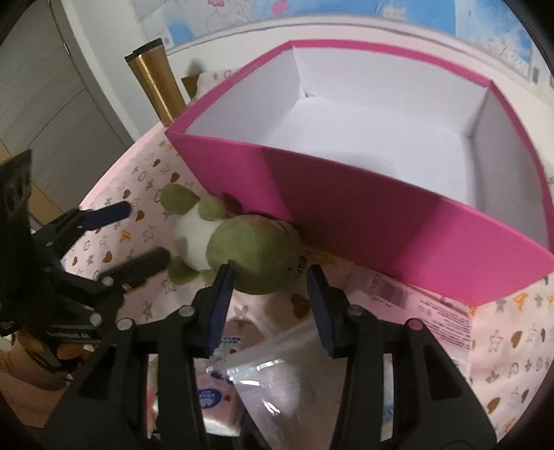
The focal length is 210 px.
Q1. Along the viewing direction, how far away is the surface at 357,234? Report lengths in cm.
A1. 12.6 centimetres

Q2. I'd like the distance from the camera to the surface at 268,105. Report lengths in cm.
A2. 24.8 centimetres

Q3. Relative to the camera, is the surface at 377,323 nearer than the surface at 215,269? Answer yes or no.
A3. Yes

Q4. distance from camera to the surface at 169,162? Report lengths in cm.
A4. 30.4 centimetres

Q5. The surface at 178,129 closer than 9 centimetres to the lens? Answer yes or no.
A5. No

Q6. Give me the depth of the surface at 356,56. Report lengths in cm.
A6. 20.4 centimetres

Q7. Find the real distance, not the image one, between the surface at 215,269 and the surface at 357,234. Report lengths in cm.
A7. 9.7 centimetres

